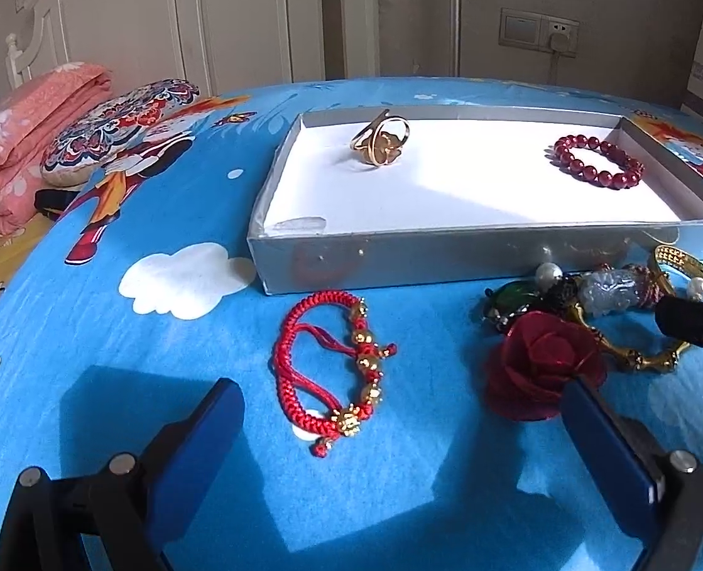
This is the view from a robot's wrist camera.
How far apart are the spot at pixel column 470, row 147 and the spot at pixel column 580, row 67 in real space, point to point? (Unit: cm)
Just about 65.1 cm.
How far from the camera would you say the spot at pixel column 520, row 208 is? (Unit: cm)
Depth: 21.4 cm.
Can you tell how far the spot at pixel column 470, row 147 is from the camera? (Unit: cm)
About 27.5 cm.
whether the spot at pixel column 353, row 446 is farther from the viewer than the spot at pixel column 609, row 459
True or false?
true
